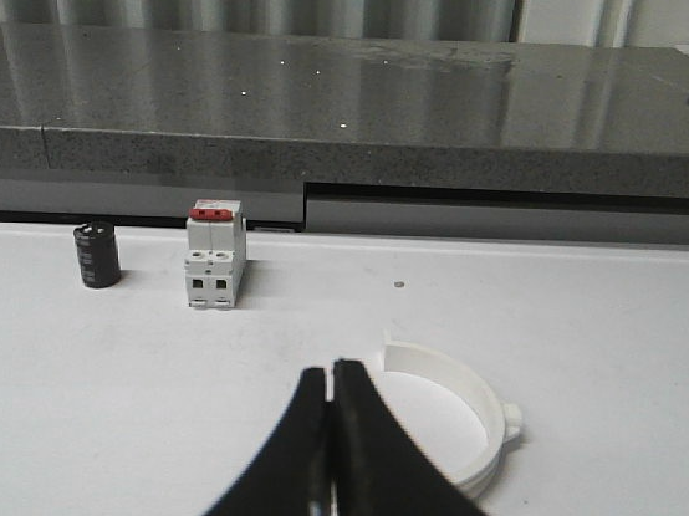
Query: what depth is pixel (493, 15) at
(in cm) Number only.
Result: 102
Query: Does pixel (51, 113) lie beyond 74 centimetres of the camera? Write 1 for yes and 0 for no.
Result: 0
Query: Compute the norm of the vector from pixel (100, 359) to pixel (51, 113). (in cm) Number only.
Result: 28
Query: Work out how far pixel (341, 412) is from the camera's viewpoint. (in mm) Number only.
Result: 94
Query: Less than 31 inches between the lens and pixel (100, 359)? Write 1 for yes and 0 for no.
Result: 1
